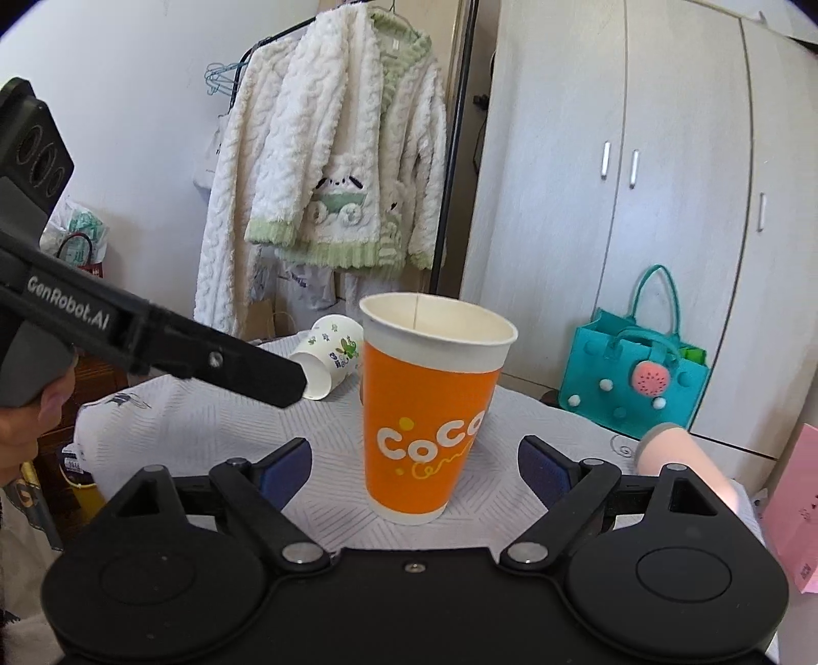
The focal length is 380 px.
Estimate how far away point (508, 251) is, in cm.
91.0
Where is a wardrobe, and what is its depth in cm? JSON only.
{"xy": [649, 132], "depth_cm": 65.9}
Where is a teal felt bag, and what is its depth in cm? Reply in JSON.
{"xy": [632, 377], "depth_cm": 65.4}
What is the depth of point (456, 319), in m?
0.235
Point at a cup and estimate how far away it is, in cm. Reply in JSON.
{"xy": [435, 354], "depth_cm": 17.8}
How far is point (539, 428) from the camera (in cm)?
37.5
